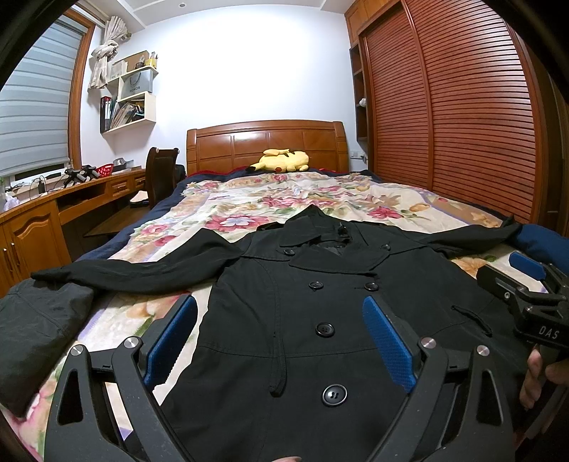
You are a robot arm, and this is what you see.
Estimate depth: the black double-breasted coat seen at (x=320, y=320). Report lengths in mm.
Approximately 266 millimetres.
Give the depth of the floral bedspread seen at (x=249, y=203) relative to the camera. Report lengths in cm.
The floral bedspread seen at (x=249, y=203) sits about 95.7 centimetres away.
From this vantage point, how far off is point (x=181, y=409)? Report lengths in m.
Roughly 0.139 metres.
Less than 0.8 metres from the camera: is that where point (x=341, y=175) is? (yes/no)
no
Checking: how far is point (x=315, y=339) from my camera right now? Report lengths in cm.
It's 23.8 centimetres away.
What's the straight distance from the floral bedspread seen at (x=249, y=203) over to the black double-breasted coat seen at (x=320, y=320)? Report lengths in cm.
About 76.2 centimetres.
